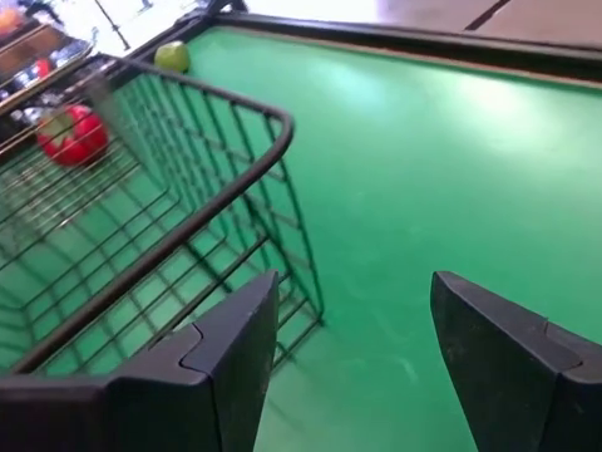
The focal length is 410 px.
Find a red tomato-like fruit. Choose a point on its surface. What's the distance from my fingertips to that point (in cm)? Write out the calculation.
Where the fingertips would meet: at (366, 294), depth ≈ 10.9 cm
Red tomato-like fruit: at (73, 136), depth ≈ 45.7 cm
Ahead = object depth - fingertip depth = 45.7 - 10.9 = 34.8 cm
Right of the fingertips ≈ -29.7 cm
Down from the fingertips ≈ -11.9 cm
Total distance = √(ahead² + right² + down²) = √(34.8² + (-29.7)² + (-11.9)²) = 47.3 cm
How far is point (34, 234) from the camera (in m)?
0.42
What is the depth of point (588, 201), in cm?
23.2
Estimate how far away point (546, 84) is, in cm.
31.2
